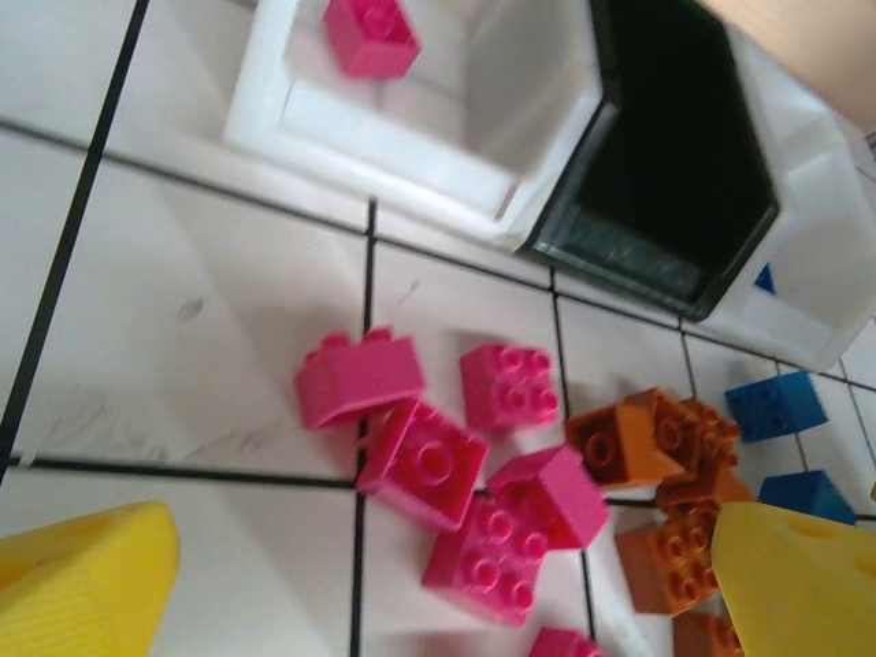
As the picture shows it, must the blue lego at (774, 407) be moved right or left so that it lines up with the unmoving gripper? left
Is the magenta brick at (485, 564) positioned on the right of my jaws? yes
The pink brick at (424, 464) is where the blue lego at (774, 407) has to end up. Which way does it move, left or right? left
